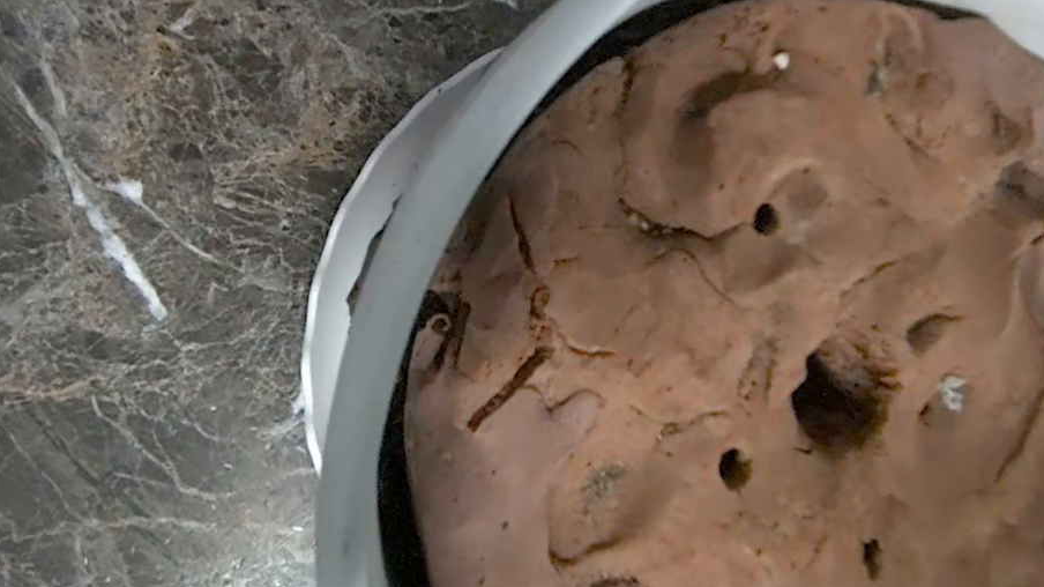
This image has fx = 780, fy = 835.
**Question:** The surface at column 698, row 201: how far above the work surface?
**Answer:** 134 mm

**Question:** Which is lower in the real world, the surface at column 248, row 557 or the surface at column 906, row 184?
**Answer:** the surface at column 248, row 557

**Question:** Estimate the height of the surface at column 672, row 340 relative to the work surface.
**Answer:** 131 mm

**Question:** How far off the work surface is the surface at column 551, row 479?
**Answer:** 129 mm

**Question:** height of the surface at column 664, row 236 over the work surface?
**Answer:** 132 mm

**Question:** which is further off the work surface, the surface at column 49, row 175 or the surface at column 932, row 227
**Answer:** the surface at column 932, row 227

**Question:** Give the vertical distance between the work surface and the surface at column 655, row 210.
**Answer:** 133 mm

